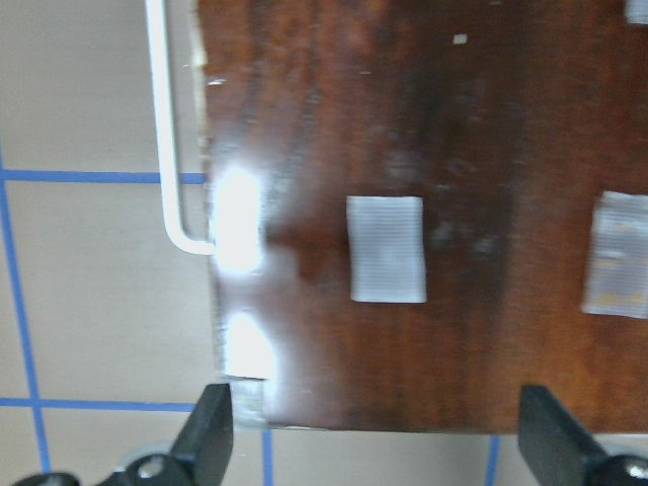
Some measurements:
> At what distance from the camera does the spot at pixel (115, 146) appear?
42.0 centimeters
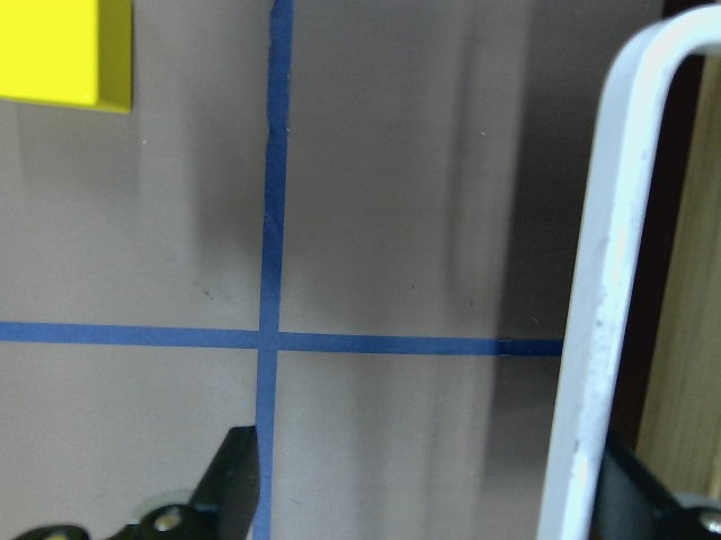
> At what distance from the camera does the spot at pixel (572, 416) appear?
13.4 centimeters
